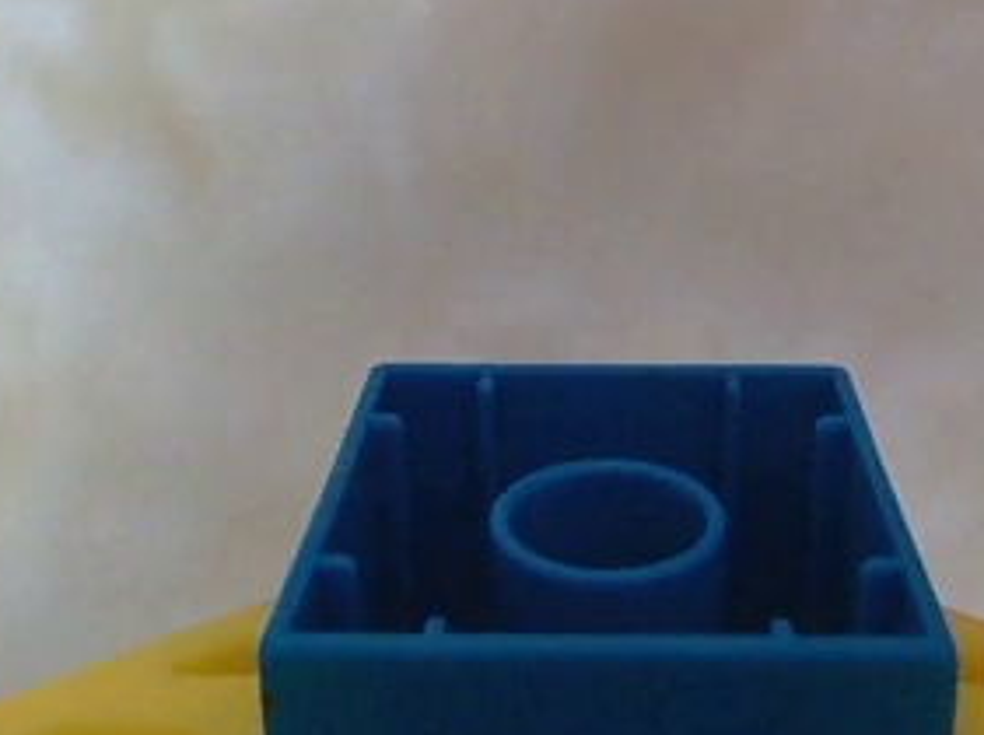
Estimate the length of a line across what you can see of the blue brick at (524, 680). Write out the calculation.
Physical span ≈ 3.2 cm
Edge pixels: (264, 680), (954, 680)
Span in pixels = 954 - 264 = 690 px
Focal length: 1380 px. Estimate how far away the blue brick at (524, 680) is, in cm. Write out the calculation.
Depth = focal length × physical span / span in pixels = 1380 × 3.2 / 690 = 6.4 cm
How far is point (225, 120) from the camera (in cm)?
18.1
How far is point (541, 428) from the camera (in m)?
0.09
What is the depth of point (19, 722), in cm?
7.2
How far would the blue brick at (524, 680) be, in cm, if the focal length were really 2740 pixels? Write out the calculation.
Depth = focal length × physical span / span in pixels = 2740 × 3.2 / 690 = 12.7 cm
